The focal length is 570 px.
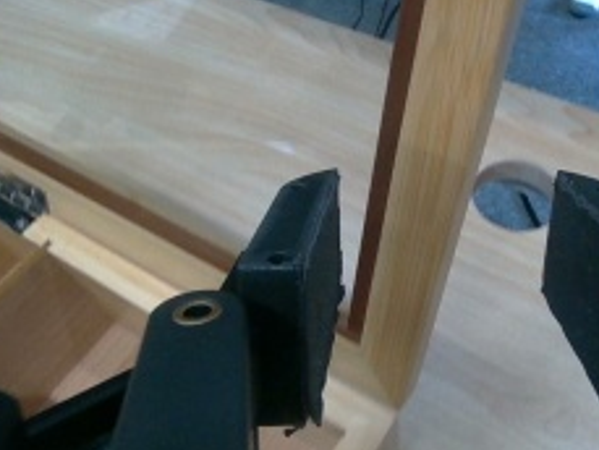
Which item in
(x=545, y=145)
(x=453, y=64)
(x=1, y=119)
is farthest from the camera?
(x=545, y=145)

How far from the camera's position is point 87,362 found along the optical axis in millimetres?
282

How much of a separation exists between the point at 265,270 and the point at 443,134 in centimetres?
6.7

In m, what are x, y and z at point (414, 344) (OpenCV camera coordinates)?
(0.034, 0.035, 0.164)

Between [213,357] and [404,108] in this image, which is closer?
[213,357]

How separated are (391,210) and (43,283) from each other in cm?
16.0

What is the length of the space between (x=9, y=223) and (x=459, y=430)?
0.671ft

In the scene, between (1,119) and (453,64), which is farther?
(1,119)

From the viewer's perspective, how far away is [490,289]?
27.5 cm

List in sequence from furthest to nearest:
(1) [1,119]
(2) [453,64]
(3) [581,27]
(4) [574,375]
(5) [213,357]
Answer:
1. (3) [581,27]
2. (1) [1,119]
3. (4) [574,375]
4. (2) [453,64]
5. (5) [213,357]

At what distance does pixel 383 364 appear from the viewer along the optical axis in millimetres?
174

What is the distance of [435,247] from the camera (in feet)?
0.466

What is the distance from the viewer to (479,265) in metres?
0.283

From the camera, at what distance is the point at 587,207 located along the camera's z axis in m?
0.083

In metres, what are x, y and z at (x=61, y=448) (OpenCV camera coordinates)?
(-0.026, 0.025, 0.069)

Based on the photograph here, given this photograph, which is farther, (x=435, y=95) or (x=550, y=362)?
(x=550, y=362)

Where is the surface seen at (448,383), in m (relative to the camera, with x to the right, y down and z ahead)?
(0.067, 0.071, 0.252)

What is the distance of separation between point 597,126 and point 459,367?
18.0 centimetres

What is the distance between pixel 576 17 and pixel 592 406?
1.337 m

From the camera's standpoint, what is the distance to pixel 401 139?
5.21 inches

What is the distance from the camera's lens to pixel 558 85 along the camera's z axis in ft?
3.847

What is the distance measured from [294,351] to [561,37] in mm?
1417

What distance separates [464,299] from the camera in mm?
274
